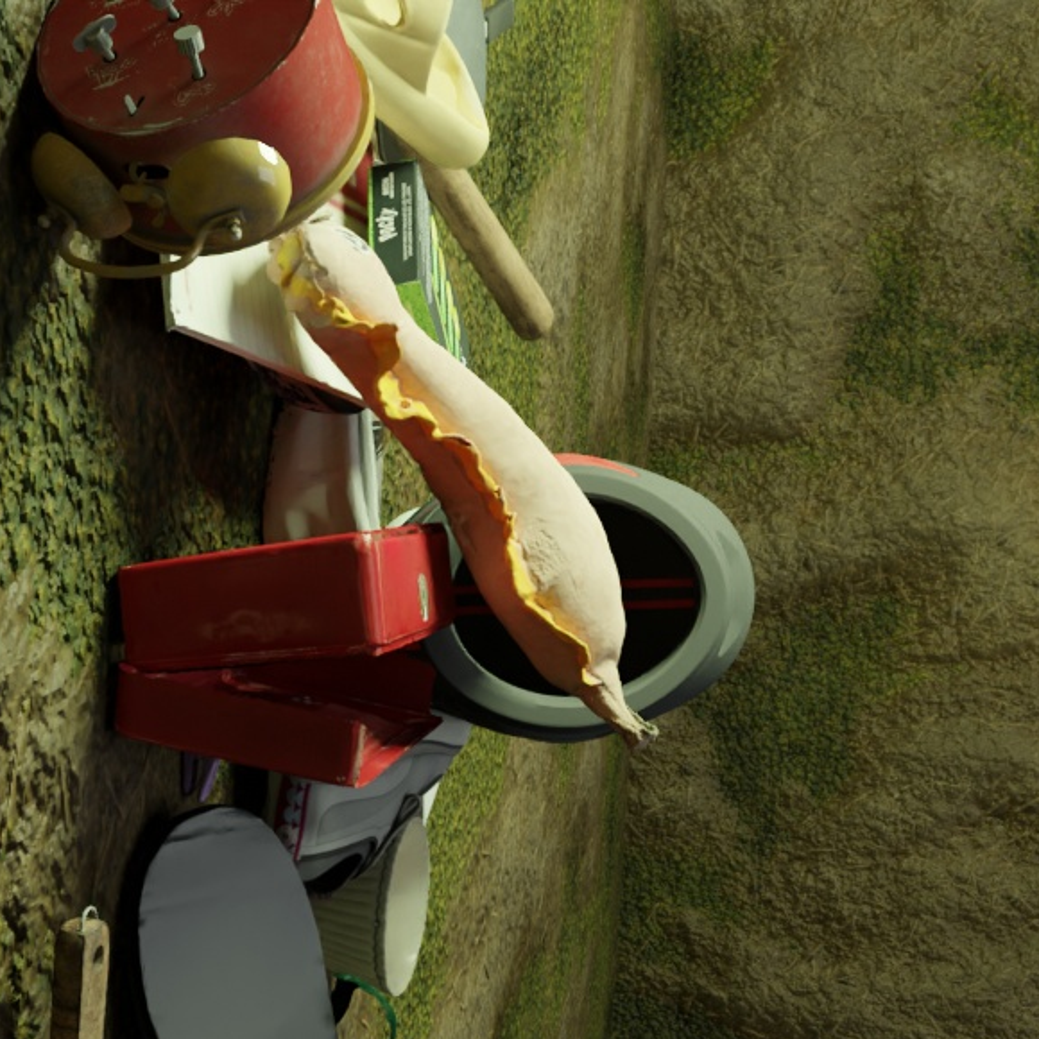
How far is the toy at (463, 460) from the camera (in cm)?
75.9
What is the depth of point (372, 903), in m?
1.03
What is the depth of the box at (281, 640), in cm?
77.2
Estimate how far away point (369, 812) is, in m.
0.94
